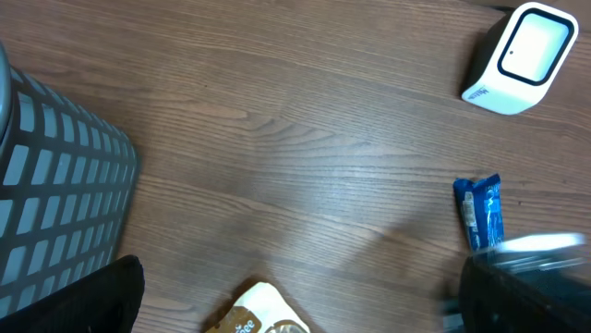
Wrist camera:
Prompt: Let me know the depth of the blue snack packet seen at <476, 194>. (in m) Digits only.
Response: 0.419

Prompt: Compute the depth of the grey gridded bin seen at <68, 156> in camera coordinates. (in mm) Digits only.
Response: 242

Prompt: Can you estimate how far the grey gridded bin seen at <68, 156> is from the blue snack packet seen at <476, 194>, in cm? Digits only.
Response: 47.6

